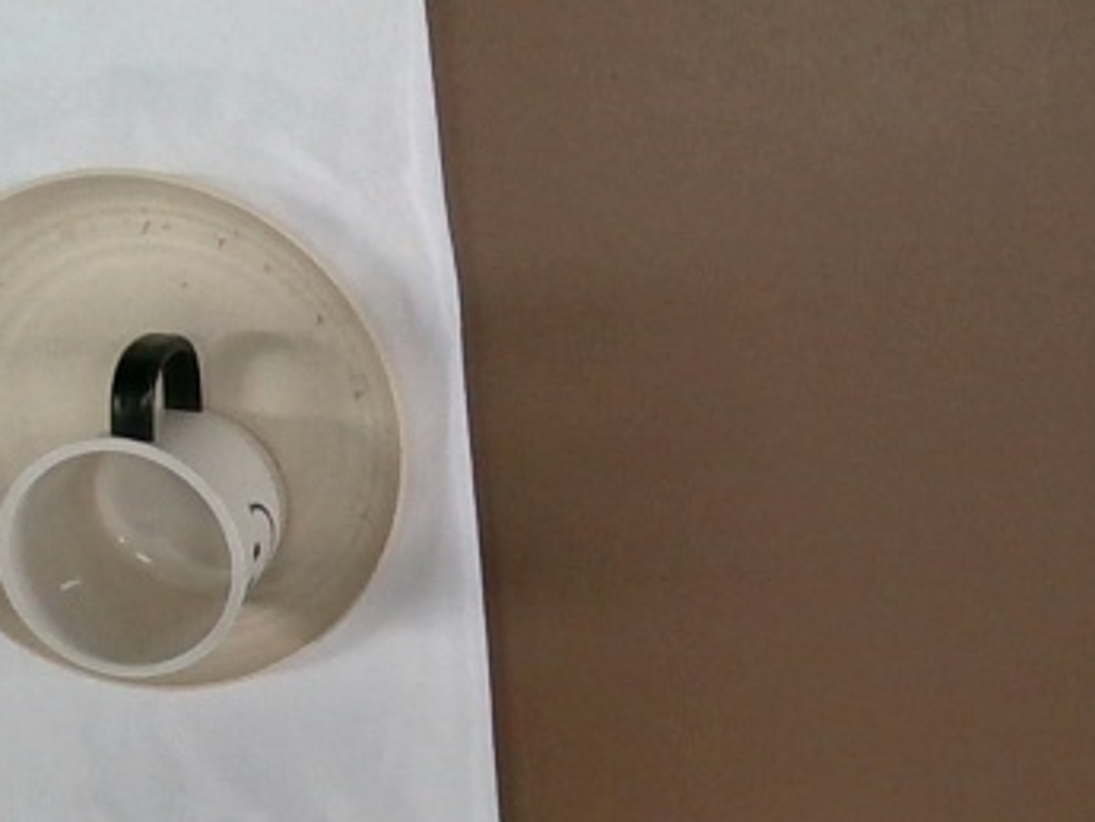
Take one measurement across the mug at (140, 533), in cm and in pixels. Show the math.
True size ~ 11.6 cm
Edge pixels: (48, 642), (236, 422)
Size in pixels = sqrt((236 - 48)**2 + (642 - 422)**2) = 289 px
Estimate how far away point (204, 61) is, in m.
0.498
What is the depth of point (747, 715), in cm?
58.5
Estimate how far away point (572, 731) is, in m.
0.589
